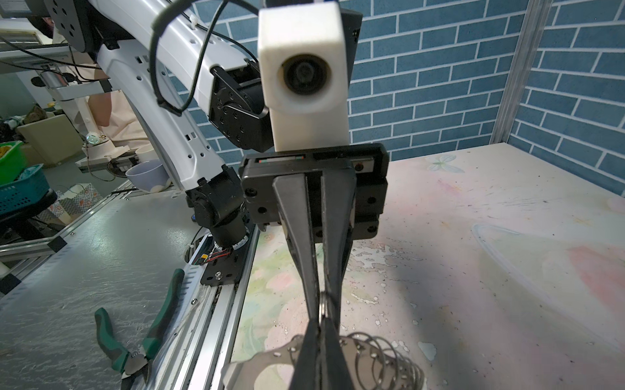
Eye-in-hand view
How much extra distance from the camera does the point at column 247, row 233 have compared with the point at column 189, row 60? 242 millimetres
distance from camera to the point at column 113, row 349? 303 millimetres
Depth order question: does the point at column 486, row 343 come after the point at column 487, row 187 going away from the camera? Return a boolean. False
Say how far the point at column 486, row 343 is from the point at column 487, row 187. 353 millimetres
Would you say the point at column 181, row 363 lies more than 100 millimetres from where the camera is? Return a boolean. True
